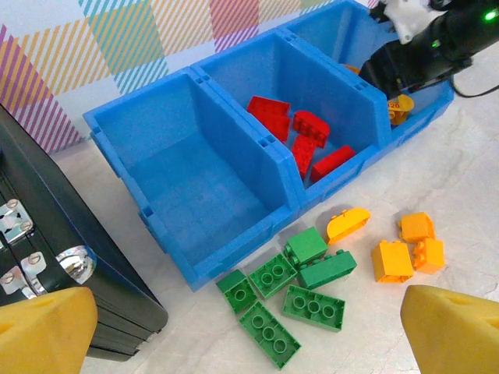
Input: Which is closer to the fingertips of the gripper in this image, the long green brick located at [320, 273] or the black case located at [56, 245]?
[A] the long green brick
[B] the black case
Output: [B] the black case
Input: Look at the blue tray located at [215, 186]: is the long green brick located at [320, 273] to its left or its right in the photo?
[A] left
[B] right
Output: [B] right
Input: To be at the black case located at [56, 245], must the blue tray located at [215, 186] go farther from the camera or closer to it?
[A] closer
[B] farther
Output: [A] closer
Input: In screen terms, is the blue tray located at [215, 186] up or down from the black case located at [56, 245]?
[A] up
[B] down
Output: [A] up
